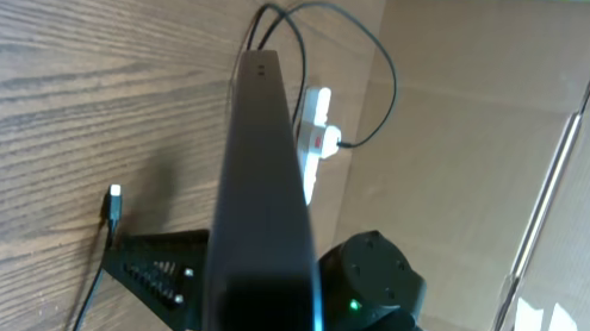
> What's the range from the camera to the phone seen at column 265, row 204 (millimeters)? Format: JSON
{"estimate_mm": 67}
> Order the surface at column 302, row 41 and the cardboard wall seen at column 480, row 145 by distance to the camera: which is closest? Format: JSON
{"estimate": "surface at column 302, row 41"}
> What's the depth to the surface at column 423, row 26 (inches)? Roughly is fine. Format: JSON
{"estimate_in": 37}
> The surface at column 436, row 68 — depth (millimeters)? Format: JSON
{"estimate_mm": 952}
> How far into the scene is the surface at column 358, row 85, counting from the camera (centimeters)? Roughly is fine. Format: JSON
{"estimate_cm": 92}
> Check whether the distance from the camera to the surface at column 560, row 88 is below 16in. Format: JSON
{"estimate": false}
